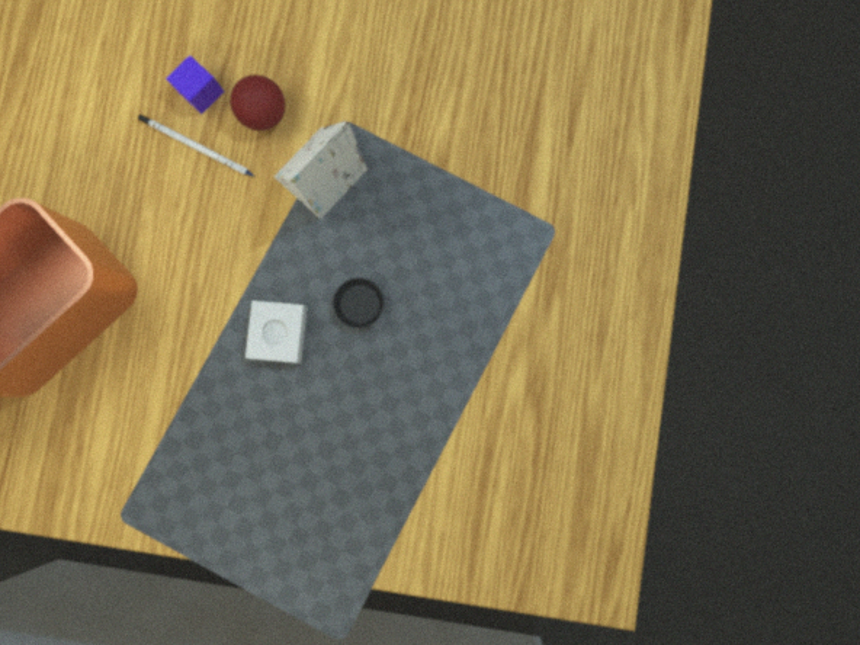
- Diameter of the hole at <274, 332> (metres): 0.027 meters
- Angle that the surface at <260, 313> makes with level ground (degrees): 1°
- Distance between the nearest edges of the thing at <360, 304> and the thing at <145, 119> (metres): 0.155 meters
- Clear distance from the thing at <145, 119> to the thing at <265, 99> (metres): 0.040 meters
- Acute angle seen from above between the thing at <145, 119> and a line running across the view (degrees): 28°
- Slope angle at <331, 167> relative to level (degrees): 90°
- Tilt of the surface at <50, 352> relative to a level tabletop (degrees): 90°
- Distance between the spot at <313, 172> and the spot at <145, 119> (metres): 0.247 meters
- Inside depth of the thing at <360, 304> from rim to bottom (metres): 0.009 meters
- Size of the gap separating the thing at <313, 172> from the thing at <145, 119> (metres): 0.019 meters
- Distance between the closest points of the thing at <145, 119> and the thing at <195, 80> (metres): 0.031 meters
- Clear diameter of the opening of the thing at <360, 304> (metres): 0.052 meters
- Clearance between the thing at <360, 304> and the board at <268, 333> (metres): 0.030 meters
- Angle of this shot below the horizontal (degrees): 83°
